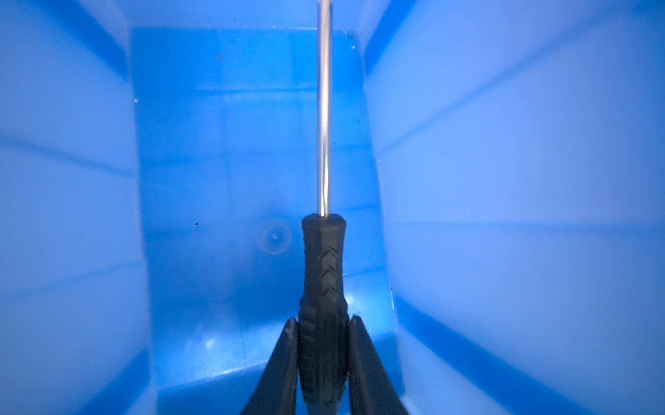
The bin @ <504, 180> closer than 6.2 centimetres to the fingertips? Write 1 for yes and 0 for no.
0
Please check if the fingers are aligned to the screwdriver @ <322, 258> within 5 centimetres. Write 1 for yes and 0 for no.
1
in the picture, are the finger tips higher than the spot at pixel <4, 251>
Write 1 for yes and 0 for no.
0
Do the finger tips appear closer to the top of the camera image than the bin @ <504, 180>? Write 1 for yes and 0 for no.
0
